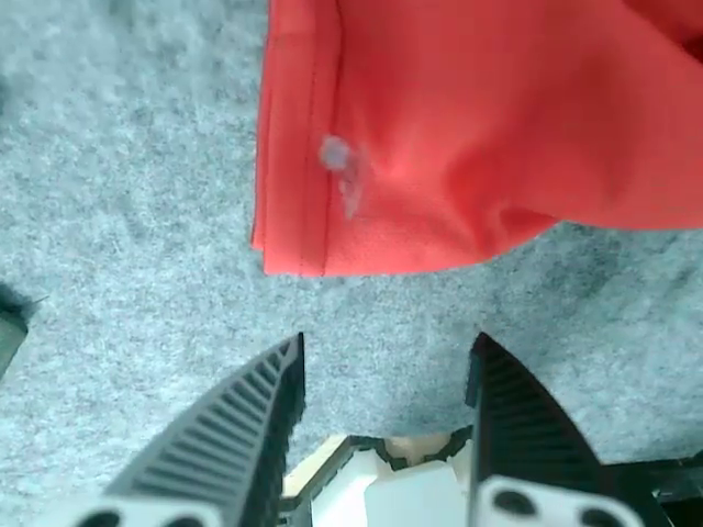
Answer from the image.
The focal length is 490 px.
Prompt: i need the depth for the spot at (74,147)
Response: About 14.1 centimeters

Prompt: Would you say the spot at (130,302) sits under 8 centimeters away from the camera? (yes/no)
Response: No

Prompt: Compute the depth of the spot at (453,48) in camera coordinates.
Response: About 13.0 centimeters

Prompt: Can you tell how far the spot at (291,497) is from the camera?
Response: About 26.3 centimeters

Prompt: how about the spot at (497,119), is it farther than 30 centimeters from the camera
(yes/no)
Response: No

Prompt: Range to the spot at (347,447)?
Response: About 24.1 centimeters

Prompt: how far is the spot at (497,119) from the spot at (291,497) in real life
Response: About 21.7 centimeters

